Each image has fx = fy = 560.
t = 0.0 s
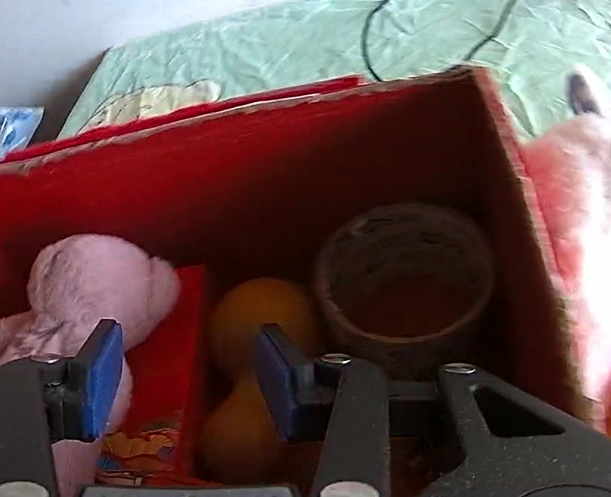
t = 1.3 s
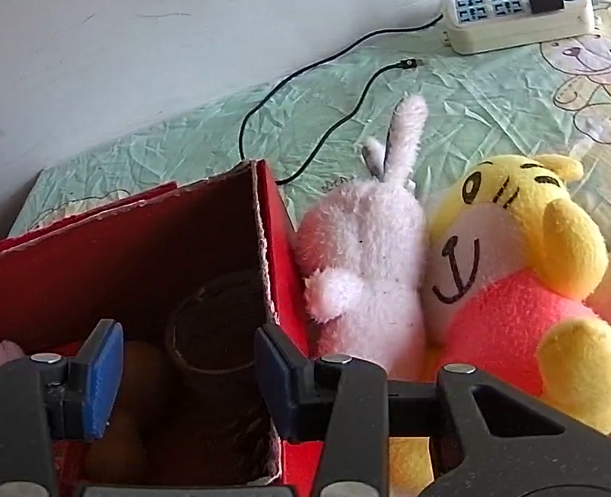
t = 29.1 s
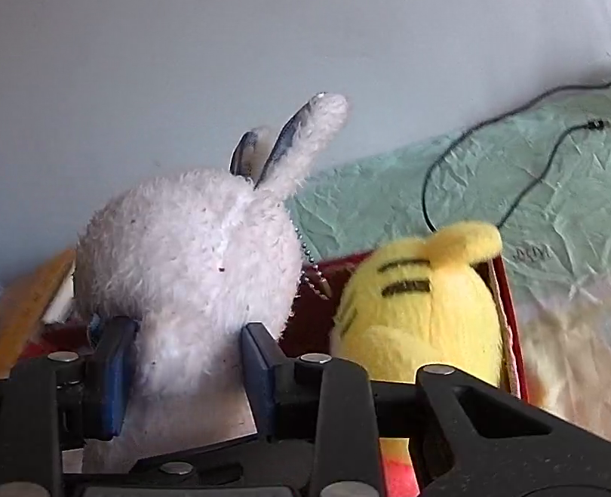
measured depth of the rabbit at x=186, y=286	0.14 m.
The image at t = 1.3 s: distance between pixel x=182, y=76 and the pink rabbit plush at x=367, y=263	0.47 m.
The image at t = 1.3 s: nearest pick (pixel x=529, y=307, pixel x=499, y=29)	Pixel x=529, y=307.
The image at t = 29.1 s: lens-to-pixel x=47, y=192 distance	0.76 m.
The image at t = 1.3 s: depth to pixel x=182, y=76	0.65 m.
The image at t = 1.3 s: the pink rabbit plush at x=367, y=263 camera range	0.27 m.
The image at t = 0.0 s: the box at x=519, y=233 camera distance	0.18 m.
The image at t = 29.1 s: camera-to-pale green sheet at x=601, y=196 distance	0.43 m.
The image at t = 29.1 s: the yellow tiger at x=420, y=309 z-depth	0.18 m.
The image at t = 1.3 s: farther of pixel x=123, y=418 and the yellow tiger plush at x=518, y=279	Pixel x=123, y=418.
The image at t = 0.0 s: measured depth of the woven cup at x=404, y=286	0.29 m.
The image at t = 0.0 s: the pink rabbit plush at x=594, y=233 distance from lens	0.19 m.
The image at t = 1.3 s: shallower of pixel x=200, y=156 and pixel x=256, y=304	Pixel x=256, y=304.
